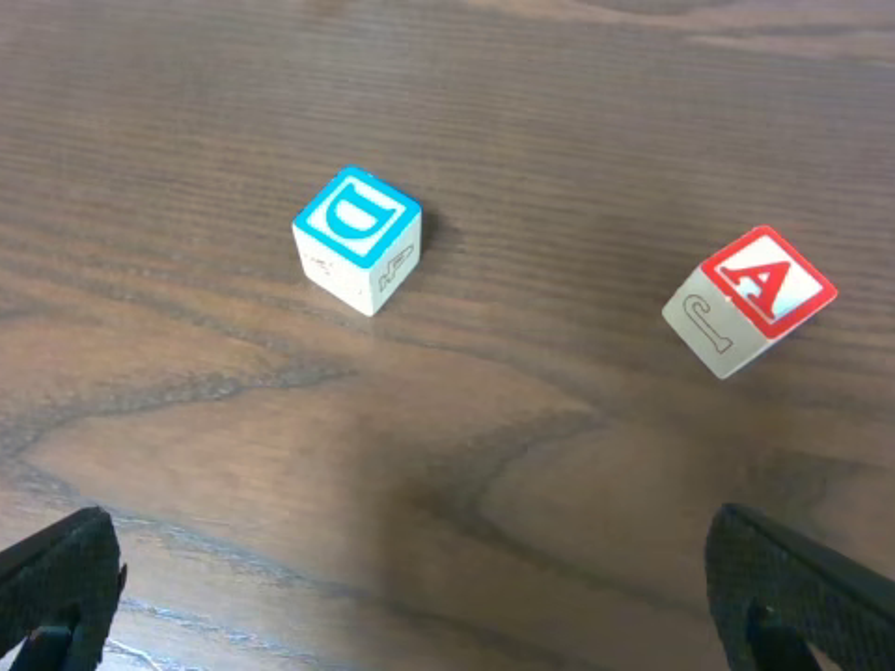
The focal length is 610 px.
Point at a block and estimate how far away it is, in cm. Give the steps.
Pixel: (754, 291)
Edges: (715, 256), (777, 339)
Span in pixels = √((777 - 715)² + (339 - 256)²) = 104 px
Real span ≈ 2.9 cm
Distance from the camera = focal length × real span / span in pixels = 610 × 2.9 / 104 = 17.0 cm
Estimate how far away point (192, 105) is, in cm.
24.1
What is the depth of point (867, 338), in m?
0.195
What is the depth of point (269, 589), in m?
0.164
